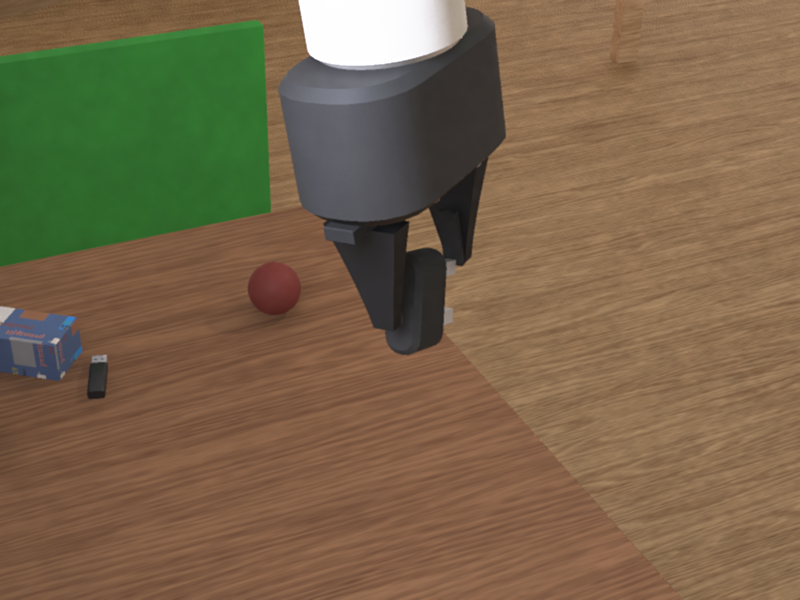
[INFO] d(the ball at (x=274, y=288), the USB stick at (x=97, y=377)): 167 mm
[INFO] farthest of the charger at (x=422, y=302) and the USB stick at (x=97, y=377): the USB stick
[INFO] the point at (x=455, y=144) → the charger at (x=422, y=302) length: 73 mm
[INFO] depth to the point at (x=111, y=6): 4542 mm
